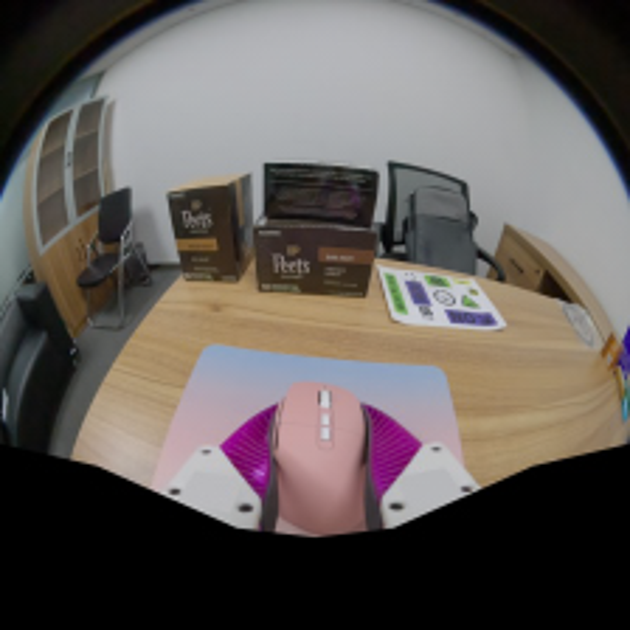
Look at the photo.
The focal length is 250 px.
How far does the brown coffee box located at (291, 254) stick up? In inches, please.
I'd say 3.9 inches.

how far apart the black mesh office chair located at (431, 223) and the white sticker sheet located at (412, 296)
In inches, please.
Around 27.5 inches.

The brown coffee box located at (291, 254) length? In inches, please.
Roughly 5.7 inches.

